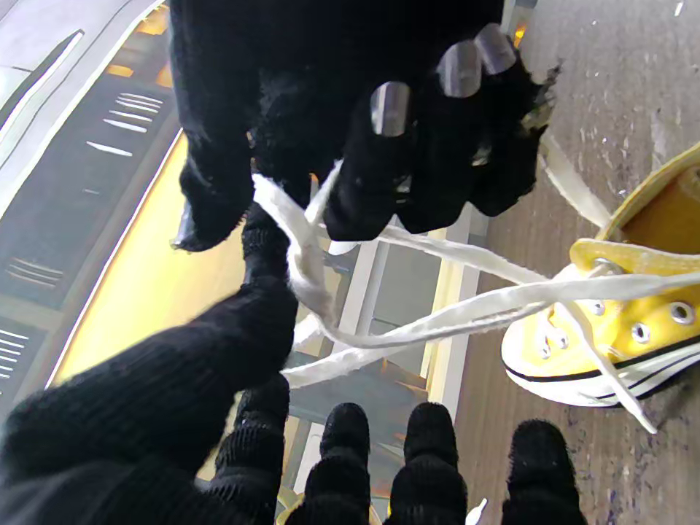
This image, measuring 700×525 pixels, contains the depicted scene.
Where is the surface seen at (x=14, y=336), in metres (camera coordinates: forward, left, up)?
(0.457, 0.411, -0.090)

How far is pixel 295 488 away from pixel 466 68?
0.463 metres

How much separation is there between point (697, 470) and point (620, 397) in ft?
0.114

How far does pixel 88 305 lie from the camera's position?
479mm

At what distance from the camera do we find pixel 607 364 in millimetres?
167

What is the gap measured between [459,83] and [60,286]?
552 millimetres

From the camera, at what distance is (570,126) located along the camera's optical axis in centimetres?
42.5

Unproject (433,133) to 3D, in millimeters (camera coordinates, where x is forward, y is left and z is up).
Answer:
(114, -23, 36)

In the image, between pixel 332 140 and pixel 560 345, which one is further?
pixel 560 345

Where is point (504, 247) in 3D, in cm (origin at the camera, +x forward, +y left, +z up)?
(47.7, -17.9, 1.6)

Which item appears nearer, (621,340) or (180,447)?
(180,447)

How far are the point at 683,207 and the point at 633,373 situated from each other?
0.233 ft

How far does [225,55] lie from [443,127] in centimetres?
6.0

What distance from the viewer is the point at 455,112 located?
11.0cm

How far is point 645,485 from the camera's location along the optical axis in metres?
0.175

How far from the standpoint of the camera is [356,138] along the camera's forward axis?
111mm

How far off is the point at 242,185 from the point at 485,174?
0.244 feet

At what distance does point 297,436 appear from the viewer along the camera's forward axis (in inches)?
18.21

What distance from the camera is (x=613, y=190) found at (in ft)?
1.005

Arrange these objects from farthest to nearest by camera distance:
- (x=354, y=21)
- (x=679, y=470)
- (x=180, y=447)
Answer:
(x=679, y=470), (x=354, y=21), (x=180, y=447)

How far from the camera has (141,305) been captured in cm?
48.7

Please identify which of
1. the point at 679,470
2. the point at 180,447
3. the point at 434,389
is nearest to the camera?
the point at 180,447

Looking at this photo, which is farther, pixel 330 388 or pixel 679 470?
pixel 330 388
